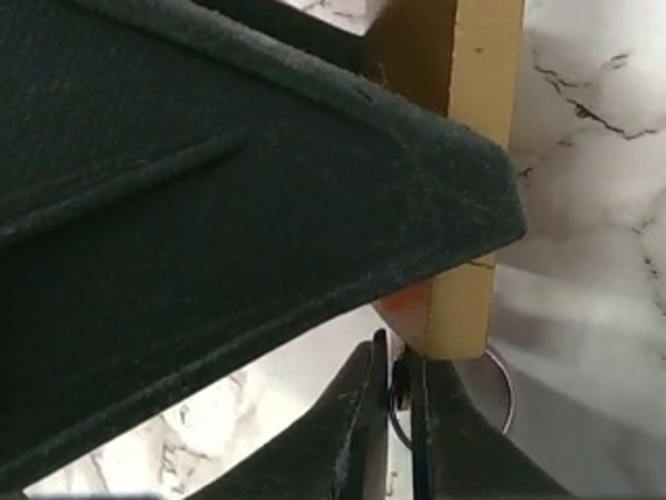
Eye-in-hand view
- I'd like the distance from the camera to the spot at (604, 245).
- It's roughly 13.0 centimetres from the lens.
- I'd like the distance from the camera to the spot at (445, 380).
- It's roughly 12.2 centimetres from the lens.
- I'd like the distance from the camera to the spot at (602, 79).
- It's roughly 13.2 centimetres from the lens.
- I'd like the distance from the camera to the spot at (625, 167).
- It's roughly 12.8 centimetres from the lens.
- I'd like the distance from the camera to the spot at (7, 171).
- It's roughly 8.6 centimetres from the lens.
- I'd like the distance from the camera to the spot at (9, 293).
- It's roughly 8.9 centimetres from the lens.
